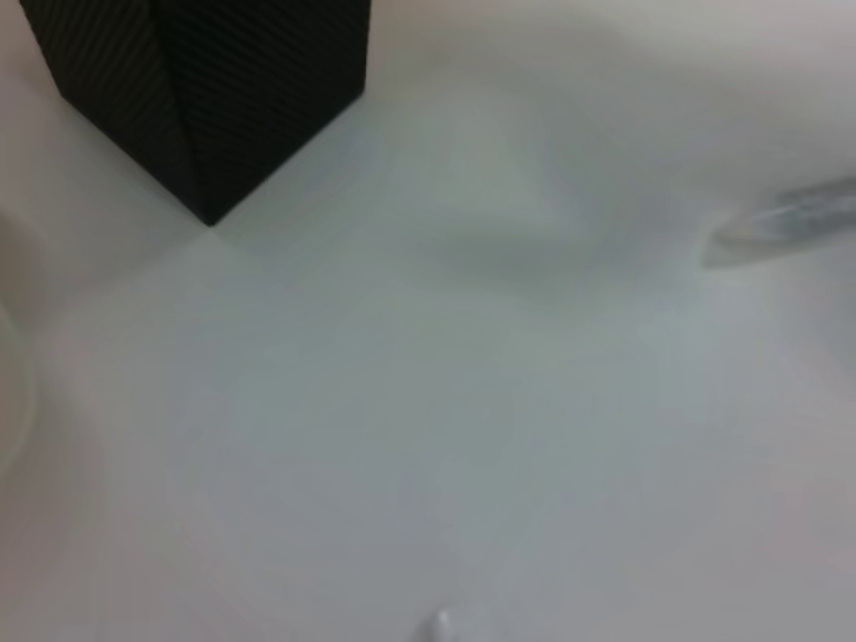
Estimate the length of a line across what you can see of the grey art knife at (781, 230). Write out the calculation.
Physical size ≈ 1.7 cm
Edges: (773, 200), (787, 252)
Apparent size = √((787 − 773)² + (252 − 200)²) = 54 px
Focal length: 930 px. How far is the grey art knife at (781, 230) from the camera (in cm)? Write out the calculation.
Depth = focal length × physical size / apparent size = 930 × 1.7 / 54 = 29.3 cm
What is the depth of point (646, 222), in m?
0.294
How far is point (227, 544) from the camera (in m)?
0.252
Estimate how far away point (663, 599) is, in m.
0.251
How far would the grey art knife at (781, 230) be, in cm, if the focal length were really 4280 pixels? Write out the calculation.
Depth = focal length × physical size / apparent size = 4280 × 1.7 / 54 = 134.7 cm
